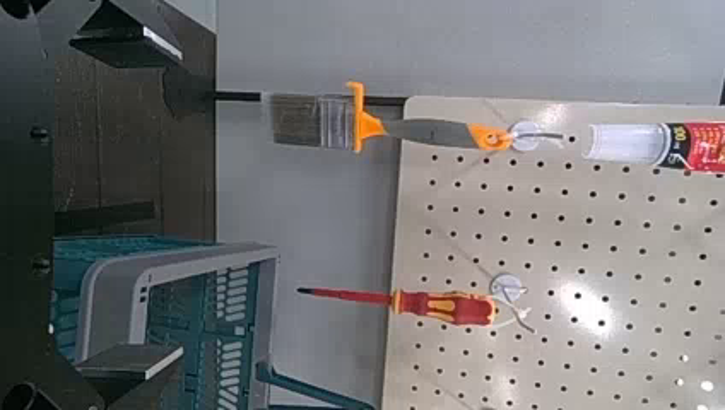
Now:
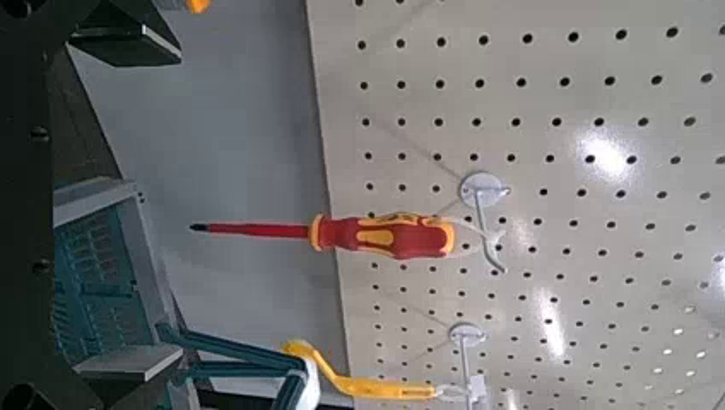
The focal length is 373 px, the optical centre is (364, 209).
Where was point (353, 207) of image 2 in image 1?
hidden
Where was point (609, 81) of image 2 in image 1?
[589, 220]
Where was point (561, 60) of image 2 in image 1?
[558, 205]
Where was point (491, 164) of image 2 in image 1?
[514, 269]
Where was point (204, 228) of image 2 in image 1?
[308, 291]
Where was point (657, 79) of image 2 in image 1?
[618, 222]
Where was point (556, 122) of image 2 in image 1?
[557, 243]
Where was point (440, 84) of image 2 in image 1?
[481, 211]
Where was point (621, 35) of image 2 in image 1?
[593, 194]
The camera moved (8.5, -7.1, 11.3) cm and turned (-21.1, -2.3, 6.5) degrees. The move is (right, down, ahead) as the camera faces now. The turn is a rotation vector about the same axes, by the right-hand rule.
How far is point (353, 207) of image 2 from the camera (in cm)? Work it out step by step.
Match in image 1: hidden, so can't triangulate
Depth ≈ 34.4 cm
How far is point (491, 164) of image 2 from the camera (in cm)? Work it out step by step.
Match in image 1: (514, 269)
Lens distortion: small
Corrected for the turn = (514, 269) rotated by (21.1, 2.3, -6.5) degrees = (533, 111)
Parallax in y = 111 − 164 = -53 px
Pixels from centre = 111 − 209 = -98 px
Depth = (focal length × move down − pixels from centre × move ahead) ÷ parallax = (373 × (-7.1) − (-98) × 11.3) ÷ (-53) = (-2648.3 − (-1107.4)) ÷ (-53) = -1540.9 ÷ (-53) = 29.1 cm
